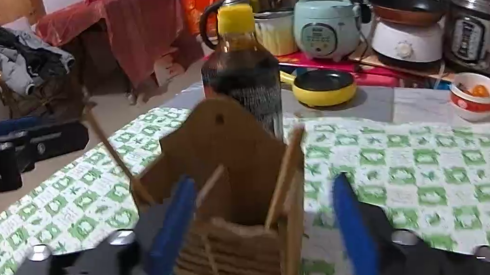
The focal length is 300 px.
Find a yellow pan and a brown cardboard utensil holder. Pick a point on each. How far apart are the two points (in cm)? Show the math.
Yellow pan: pixel (322, 85), depth ≈ 66.3 cm
Brown cardboard utensil holder: pixel (234, 210), depth ≈ 27.5 cm
Gap in the image plane ≈ 22.0 cm
Depth gap = 66.3 - 27.5 = 38.8 cm
Straight-line distance = sqrt(gap in the image plane^2 + depth gap^2) = sqrt(22.0^2 + 38.8^2) = 44.6 cm
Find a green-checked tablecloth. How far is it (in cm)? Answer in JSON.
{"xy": [454, 182], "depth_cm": 36.4}
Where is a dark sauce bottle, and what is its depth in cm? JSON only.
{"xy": [241, 72], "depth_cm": 25.0}
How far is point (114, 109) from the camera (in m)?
1.901
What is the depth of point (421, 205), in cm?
34.1
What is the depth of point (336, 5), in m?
0.836
